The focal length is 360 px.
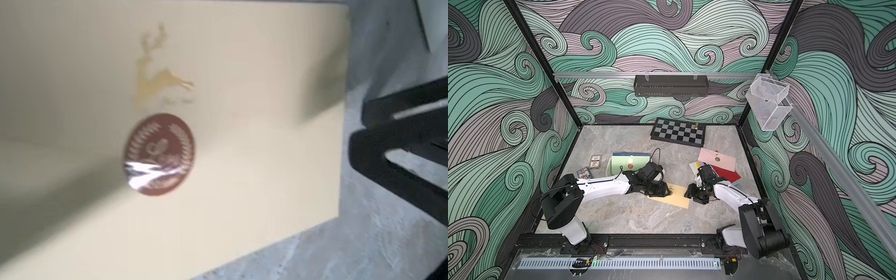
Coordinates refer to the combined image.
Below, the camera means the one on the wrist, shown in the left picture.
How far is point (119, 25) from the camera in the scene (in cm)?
12.1

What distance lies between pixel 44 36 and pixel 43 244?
65mm

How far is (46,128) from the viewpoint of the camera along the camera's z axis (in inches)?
4.51

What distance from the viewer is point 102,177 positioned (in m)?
0.129

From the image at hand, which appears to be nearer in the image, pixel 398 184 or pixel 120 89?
pixel 120 89

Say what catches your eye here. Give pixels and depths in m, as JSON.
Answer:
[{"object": "maroon seal", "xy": [158, 154], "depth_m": 0.141}]

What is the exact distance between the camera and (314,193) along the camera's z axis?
7.92 inches

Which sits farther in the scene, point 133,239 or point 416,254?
point 416,254

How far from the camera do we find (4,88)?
0.105 metres

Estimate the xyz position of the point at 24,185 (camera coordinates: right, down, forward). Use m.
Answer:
(-0.064, 0.013, 0.115)

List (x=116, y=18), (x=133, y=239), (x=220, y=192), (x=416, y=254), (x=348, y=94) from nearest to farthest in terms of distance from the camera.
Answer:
(x=116, y=18), (x=133, y=239), (x=220, y=192), (x=348, y=94), (x=416, y=254)

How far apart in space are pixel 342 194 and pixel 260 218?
0.204 feet

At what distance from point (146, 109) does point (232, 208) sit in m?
0.062

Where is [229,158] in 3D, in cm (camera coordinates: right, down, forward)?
(0.2, 0.7, 16.2)

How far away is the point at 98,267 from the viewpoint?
0.136 m

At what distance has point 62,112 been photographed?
0.116m

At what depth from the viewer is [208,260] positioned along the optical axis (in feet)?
0.547

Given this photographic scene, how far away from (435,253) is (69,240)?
0.289 meters
